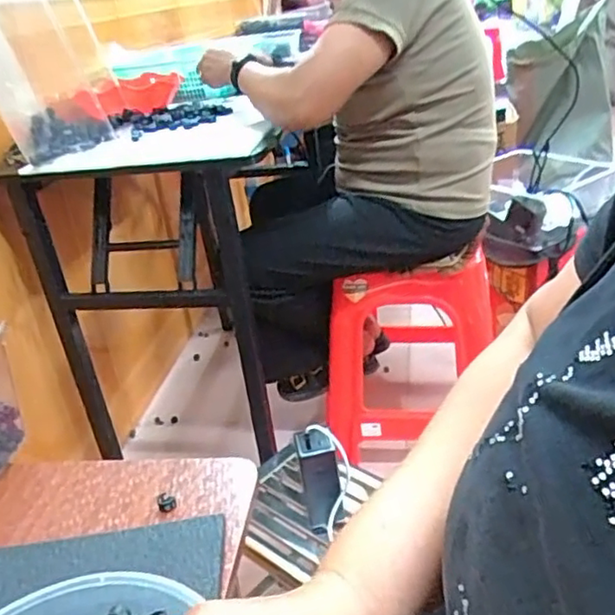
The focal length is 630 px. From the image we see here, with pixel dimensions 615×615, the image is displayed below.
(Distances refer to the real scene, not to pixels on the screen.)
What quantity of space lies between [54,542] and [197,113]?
961mm

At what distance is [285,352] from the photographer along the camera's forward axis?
135.2cm

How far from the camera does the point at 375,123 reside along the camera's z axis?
1.192 meters

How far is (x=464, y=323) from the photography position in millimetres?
1322

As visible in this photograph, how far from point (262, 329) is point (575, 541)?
43.95 inches

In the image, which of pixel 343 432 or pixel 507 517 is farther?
pixel 343 432

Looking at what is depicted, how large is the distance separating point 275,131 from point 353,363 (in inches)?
19.32

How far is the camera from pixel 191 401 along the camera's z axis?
170.5cm

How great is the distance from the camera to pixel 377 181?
3.984ft

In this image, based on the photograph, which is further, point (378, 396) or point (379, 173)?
point (378, 396)

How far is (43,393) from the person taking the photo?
1.356 m

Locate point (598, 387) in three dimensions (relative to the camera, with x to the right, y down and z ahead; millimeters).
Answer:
(97, 27, 208)

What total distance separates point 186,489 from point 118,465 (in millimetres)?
96

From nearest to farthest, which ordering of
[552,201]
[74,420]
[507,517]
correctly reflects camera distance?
[507,517] < [74,420] < [552,201]

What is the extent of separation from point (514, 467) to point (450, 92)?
1.120 metres

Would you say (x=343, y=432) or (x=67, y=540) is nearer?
(x=67, y=540)

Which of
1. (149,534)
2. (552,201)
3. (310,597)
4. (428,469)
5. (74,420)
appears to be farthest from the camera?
(552,201)

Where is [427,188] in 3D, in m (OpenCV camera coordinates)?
(0.229, -0.225, 1.190)

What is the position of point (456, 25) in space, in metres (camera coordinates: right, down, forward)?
(0.295, -0.558, 1.239)

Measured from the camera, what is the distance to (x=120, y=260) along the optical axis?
1.169m

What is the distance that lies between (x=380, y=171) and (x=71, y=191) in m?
0.657

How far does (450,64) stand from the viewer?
1.217 m

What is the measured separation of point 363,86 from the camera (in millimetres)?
1163
